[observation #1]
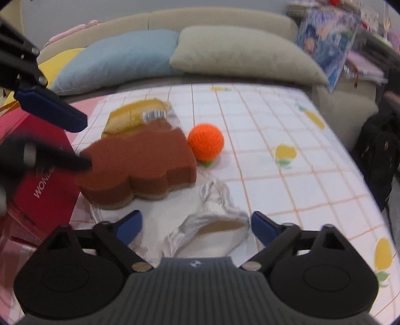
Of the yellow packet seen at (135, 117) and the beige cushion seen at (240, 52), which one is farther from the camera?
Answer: The beige cushion.
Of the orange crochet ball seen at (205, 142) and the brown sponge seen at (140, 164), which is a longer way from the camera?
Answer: The orange crochet ball.
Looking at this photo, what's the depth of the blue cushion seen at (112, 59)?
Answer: 0.418 meters.
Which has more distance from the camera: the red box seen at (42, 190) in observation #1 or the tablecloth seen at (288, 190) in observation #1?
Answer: The tablecloth.
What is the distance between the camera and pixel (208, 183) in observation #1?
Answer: 0.160 meters.
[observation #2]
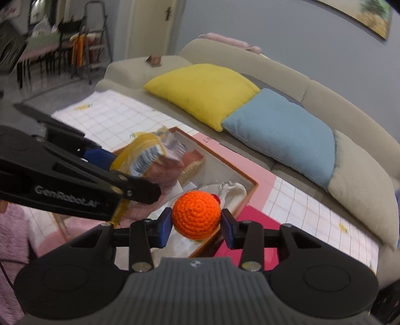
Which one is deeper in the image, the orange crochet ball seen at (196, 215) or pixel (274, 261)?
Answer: Pixel (274, 261).
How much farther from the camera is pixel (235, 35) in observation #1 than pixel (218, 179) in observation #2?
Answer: 0.064 meters.
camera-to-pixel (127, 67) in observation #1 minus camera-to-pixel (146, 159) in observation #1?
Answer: 0.287 meters.
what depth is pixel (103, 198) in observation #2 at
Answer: 0.089 meters.
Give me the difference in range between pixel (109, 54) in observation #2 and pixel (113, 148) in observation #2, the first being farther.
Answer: 1.483 meters.
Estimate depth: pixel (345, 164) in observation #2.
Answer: 0.508 meters.
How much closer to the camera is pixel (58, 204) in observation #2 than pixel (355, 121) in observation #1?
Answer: 0.428 meters.
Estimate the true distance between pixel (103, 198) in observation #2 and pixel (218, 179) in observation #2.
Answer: 0.310 meters.
